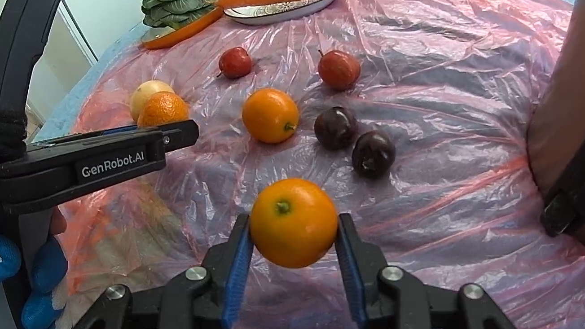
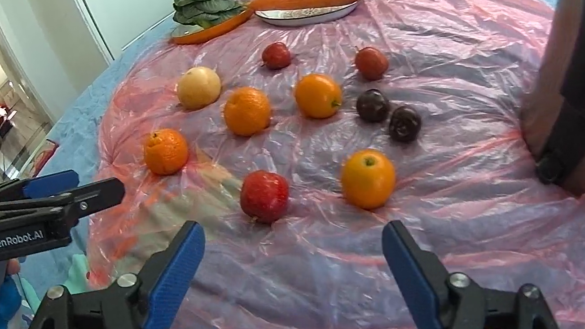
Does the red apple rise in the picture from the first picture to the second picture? no
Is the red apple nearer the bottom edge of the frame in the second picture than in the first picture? yes
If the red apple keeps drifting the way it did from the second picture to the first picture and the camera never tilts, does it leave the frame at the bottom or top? top
